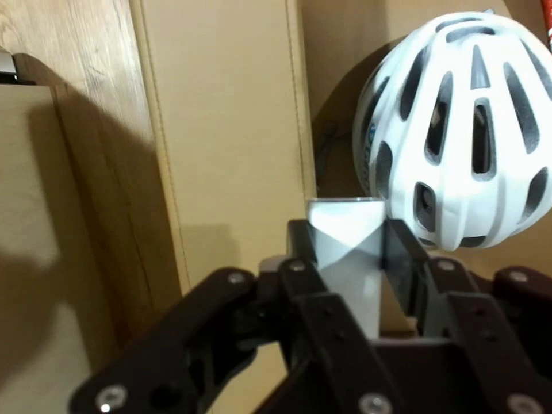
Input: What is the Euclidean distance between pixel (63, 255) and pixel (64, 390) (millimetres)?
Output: 288 millimetres
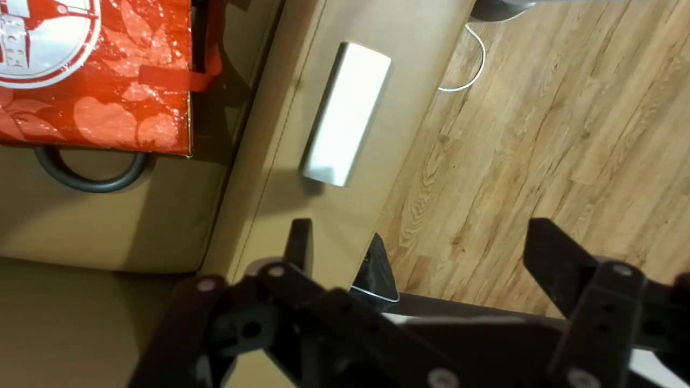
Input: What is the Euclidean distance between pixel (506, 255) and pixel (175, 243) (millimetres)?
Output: 1050 millimetres
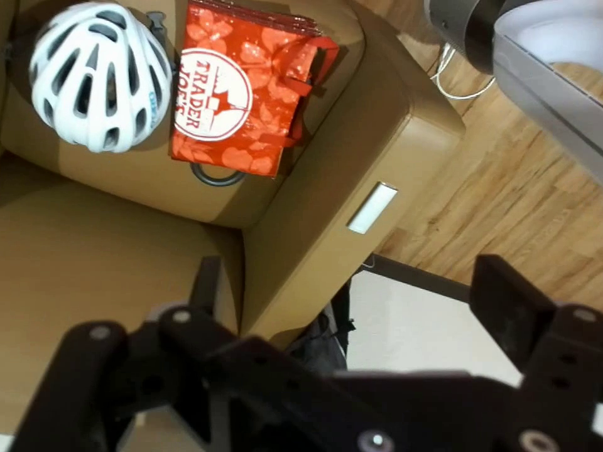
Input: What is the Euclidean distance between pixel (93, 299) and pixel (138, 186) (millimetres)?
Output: 247 millimetres
